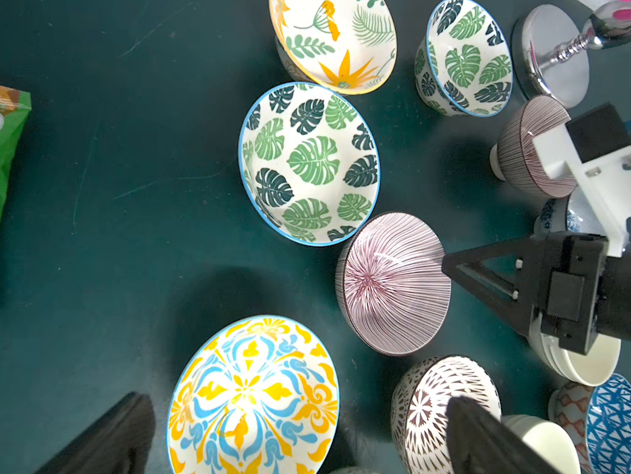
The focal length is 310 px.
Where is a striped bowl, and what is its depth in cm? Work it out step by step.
Position in the image: (391, 282)
Edge pixels: (352, 327), (439, 240)
Size in pixels = sqrt((439 - 352)^2 + (327 - 240)^2) = 123 px
True size ≈ 10.8 cm
Distance from the camera = focal length * true size / size in pixels = 310 * 10.8 / 123 = 27.2 cm
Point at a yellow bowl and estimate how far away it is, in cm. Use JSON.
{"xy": [329, 13], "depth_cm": 29.8}
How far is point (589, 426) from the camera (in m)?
0.391
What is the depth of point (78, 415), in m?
0.215
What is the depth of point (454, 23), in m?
0.339
